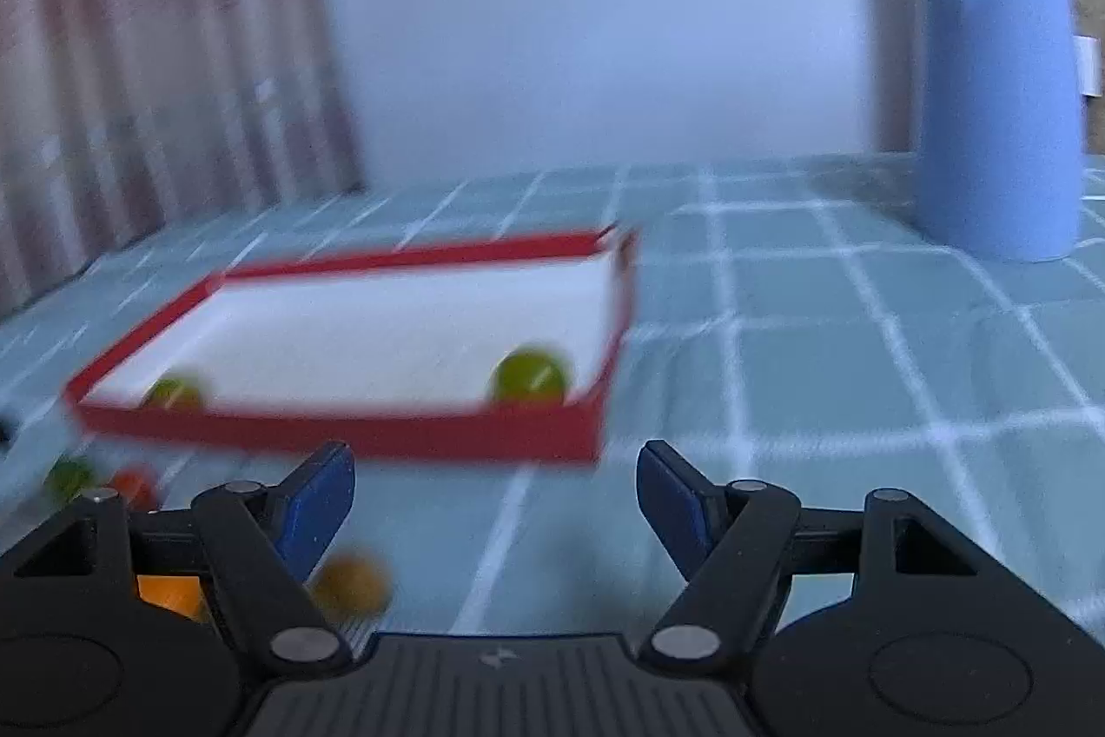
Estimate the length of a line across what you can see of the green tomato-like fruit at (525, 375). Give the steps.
Actual size ≈ 3.2 cm
Endpoints: (493, 375), (566, 375)
Size in the image = 566 − 493 = 73 px
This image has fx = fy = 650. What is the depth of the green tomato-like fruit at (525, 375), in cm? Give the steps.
Distance from the camera = focal length × actual size / size in the image = 650 × 3.2 / 73 = 28.5 cm
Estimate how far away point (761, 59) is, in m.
0.980
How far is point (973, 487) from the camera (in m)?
0.192
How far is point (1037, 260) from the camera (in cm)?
33.5
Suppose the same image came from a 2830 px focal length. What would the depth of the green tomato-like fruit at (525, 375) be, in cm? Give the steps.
Distance from the camera = focal length × actual size / size in the image = 2830 × 3.2 / 73 = 124.1 cm
